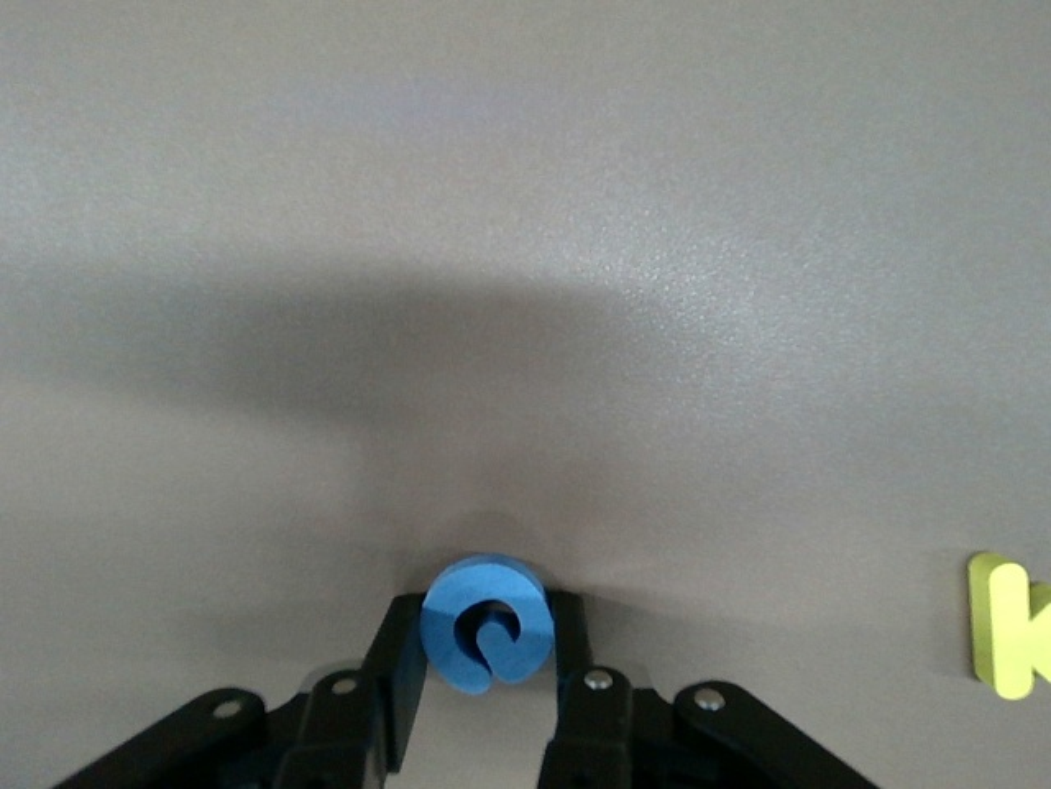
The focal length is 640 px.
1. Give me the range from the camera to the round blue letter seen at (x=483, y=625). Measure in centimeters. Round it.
Approx. 14 cm
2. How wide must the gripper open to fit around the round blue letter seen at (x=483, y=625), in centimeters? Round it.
Approx. 3 cm
